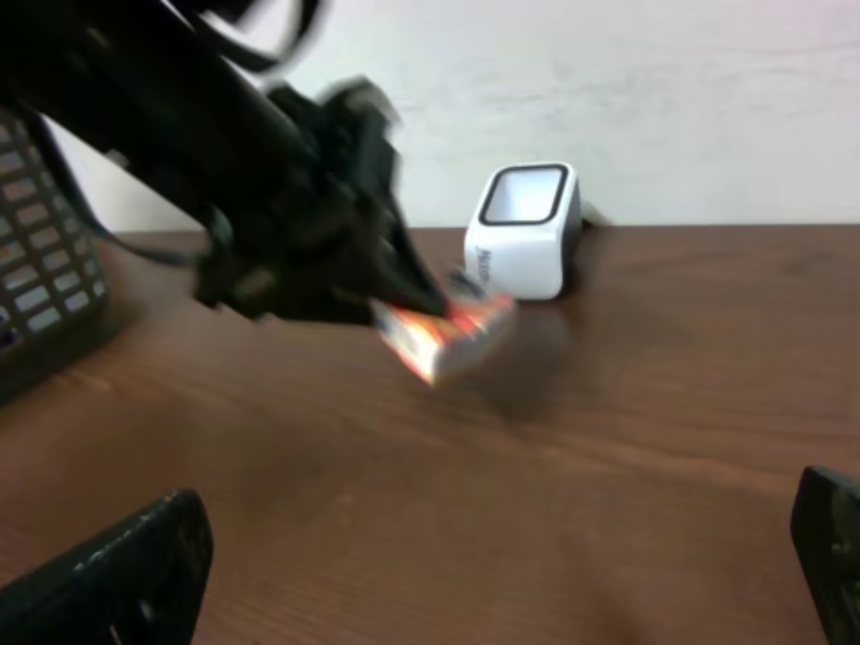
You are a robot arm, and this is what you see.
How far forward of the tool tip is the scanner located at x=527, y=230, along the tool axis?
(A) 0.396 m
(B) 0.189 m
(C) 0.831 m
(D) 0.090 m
A
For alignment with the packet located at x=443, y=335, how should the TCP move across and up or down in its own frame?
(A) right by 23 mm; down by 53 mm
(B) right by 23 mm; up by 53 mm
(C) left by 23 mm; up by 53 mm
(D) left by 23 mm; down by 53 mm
D
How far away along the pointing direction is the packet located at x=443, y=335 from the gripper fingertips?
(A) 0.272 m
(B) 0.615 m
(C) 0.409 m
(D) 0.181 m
D
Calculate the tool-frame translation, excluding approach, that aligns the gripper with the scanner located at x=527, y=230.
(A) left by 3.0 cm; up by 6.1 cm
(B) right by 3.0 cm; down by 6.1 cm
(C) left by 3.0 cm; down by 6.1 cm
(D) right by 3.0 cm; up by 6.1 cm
B
